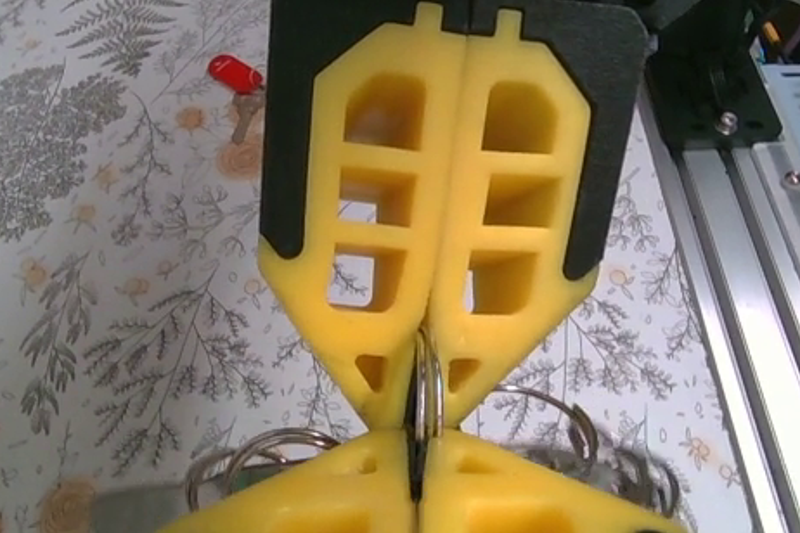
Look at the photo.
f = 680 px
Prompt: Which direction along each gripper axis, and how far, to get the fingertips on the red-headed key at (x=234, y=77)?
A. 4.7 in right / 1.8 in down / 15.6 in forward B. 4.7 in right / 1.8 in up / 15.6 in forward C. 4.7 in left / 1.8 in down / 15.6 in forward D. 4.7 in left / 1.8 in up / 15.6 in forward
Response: C.

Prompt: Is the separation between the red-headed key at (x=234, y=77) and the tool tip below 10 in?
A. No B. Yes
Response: A.

